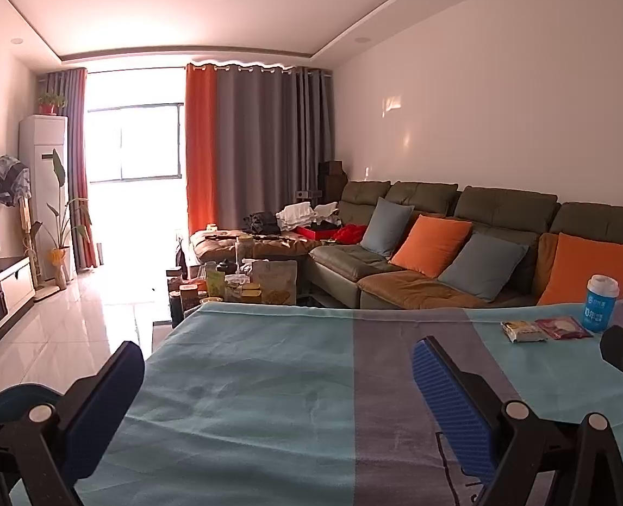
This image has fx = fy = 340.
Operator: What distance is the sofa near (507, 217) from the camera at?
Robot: about 5.3ft
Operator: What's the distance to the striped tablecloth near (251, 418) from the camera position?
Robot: about 0.8ft
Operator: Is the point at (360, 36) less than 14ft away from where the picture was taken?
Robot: yep
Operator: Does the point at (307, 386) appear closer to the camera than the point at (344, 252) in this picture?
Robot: yep
